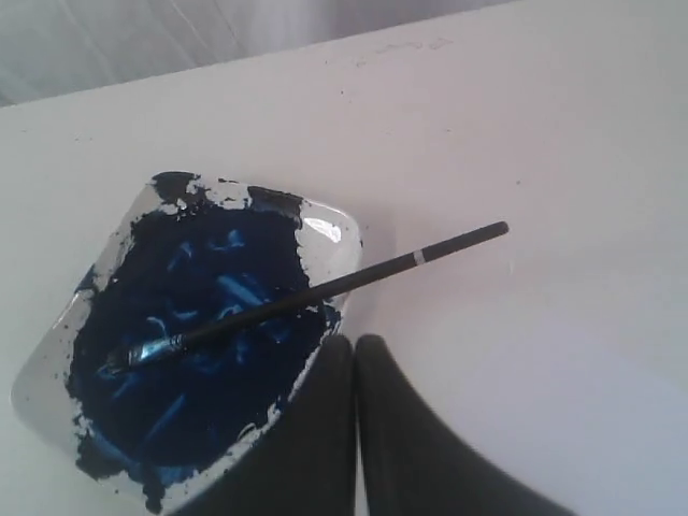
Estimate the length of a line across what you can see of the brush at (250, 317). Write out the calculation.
Actual span ~ 31.2 cm
Edge pixels: (108, 365), (508, 232)
Apparent span = sqrt((508 - 108)**2 + (365 - 232)**2) = 422 px
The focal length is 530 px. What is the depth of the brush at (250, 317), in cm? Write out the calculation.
Depth = focal length * actual span / apparent span = 530 * 31.2 / 422 = 39.2 cm
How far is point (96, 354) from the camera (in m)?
0.416
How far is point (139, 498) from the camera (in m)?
0.349
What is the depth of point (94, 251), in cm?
49.0
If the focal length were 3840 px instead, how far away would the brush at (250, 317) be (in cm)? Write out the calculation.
Depth = focal length * actual span / apparent span = 3840 * 31.2 / 422 = 283.9 cm
